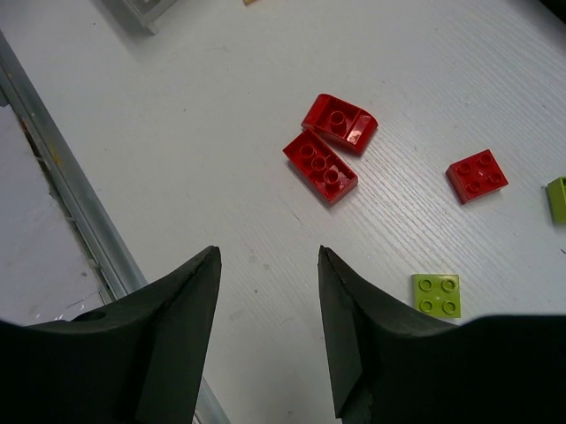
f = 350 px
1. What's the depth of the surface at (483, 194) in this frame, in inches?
Close to 10.5 inches.
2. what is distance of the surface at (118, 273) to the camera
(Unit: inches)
That's 14.0 inches.
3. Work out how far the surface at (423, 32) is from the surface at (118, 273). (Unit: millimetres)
roughly 380 millimetres
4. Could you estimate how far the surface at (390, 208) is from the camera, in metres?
Looks like 0.298 metres.
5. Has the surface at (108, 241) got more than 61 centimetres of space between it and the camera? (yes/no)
No
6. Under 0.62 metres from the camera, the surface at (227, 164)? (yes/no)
Yes
